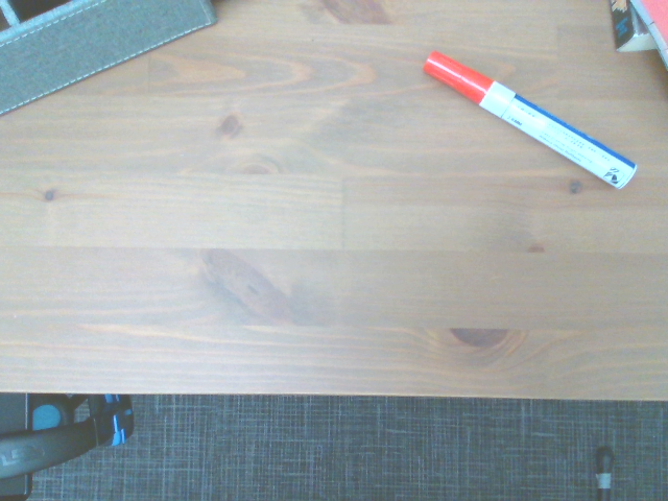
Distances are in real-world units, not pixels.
the point at (220, 276) to the point at (278, 261) straight line - 4 cm.
d(the point at (168, 317), the point at (82, 342)) - 5 cm.
camera-to-point at (399, 62) distance - 38 cm.
the point at (338, 453) camera depth - 106 cm.
the point at (168, 317) distance to camera - 38 cm.
3D dist the point at (399, 62) to the point at (338, 453) - 81 cm.
